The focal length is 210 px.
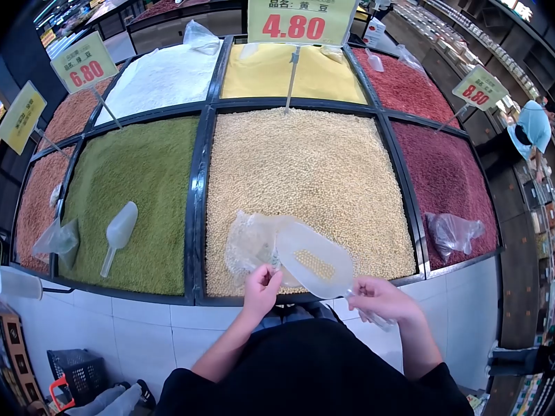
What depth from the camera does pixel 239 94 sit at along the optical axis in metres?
0.88

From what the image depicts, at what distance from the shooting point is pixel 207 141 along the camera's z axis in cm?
75.1

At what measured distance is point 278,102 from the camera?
837 mm

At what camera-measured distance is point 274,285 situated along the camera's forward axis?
16.64 inches

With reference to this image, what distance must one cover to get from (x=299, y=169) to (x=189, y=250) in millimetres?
429

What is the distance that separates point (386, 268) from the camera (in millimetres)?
639

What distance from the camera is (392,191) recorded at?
743 millimetres

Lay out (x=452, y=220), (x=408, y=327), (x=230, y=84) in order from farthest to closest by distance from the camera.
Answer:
(x=230, y=84)
(x=452, y=220)
(x=408, y=327)

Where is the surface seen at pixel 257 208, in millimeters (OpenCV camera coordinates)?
(-65, 3, 685)

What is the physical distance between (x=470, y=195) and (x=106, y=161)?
161.0cm

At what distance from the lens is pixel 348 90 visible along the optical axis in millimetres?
936

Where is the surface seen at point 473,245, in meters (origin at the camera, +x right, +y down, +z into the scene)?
(0.929, 0.168, 0.679)

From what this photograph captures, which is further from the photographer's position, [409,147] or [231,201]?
[409,147]

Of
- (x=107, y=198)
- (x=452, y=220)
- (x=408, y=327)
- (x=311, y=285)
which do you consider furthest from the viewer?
(x=452, y=220)

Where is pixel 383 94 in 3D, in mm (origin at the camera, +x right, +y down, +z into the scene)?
(563, -618, 933)

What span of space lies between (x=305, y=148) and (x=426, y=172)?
1.913 ft

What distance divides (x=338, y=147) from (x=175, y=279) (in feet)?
2.36

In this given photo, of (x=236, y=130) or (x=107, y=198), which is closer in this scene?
(x=107, y=198)

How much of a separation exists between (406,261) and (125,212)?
39.36 inches

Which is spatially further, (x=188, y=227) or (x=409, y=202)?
(x=409, y=202)

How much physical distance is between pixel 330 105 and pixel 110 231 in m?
1.01

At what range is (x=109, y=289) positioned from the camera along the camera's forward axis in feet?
1.84

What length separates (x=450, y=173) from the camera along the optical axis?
2.390 feet
